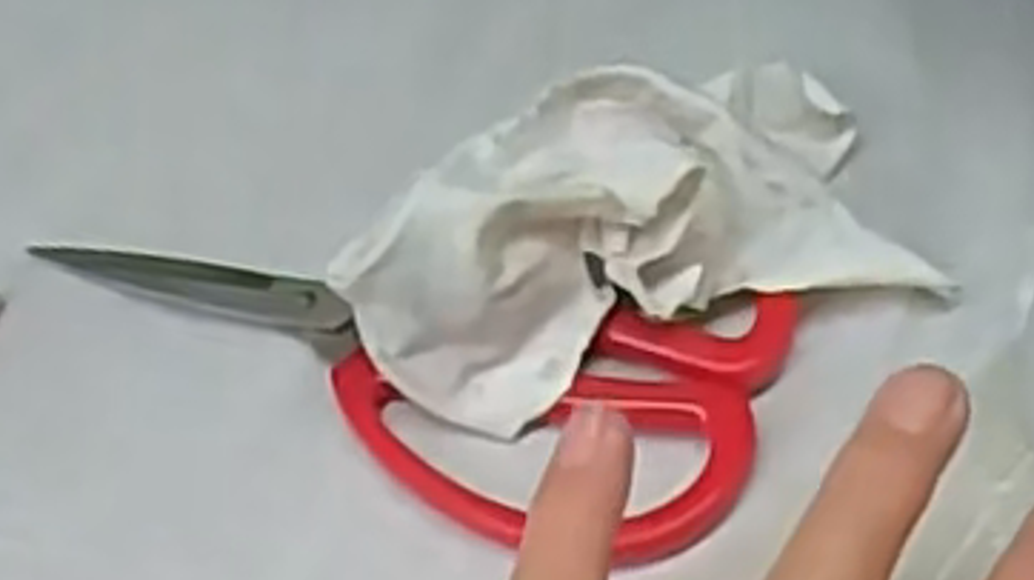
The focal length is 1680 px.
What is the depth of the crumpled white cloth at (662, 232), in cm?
34.6
